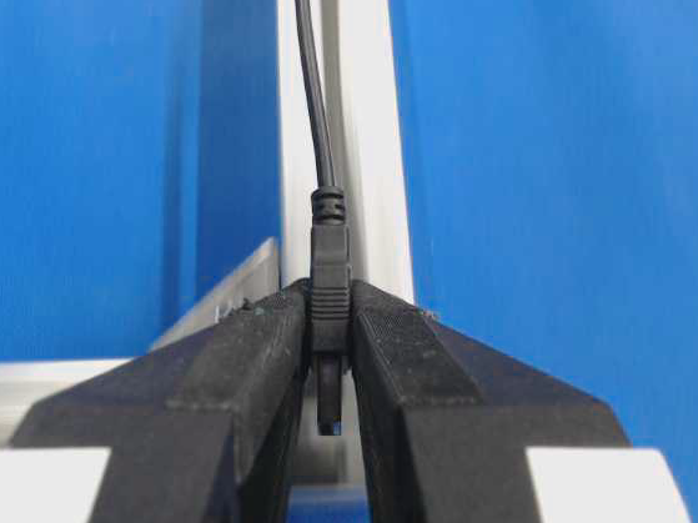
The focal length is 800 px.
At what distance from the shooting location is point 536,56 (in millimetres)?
250

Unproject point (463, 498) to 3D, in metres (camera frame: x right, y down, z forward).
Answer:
(0.009, 0.019, 0.065)

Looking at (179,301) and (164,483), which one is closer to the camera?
(164,483)

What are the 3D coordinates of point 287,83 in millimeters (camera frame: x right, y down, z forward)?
(-16, -46, 206)

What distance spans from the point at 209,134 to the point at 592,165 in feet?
0.369

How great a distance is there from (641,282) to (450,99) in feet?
0.252

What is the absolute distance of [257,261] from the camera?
0.195 metres

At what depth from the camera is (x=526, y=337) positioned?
21.3 cm

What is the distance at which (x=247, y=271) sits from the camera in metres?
0.193

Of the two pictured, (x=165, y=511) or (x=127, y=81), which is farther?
(x=127, y=81)

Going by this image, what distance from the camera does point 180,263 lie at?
21.2 cm

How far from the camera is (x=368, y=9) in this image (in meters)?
0.225

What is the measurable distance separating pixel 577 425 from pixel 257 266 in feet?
0.424

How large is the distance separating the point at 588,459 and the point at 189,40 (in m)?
0.205

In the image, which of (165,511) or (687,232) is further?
(687,232)

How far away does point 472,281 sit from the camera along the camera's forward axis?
0.218 m

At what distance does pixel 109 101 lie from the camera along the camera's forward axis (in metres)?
0.231
